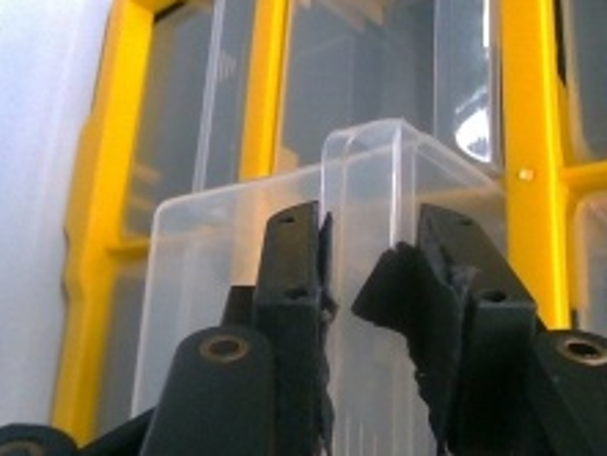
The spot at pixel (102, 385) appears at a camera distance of twenty-four centimetres.
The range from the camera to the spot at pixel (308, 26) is twenty-one centimetres.
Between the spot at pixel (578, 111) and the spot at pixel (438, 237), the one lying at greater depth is the spot at pixel (578, 111).
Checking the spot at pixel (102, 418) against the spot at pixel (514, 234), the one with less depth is the spot at pixel (514, 234).
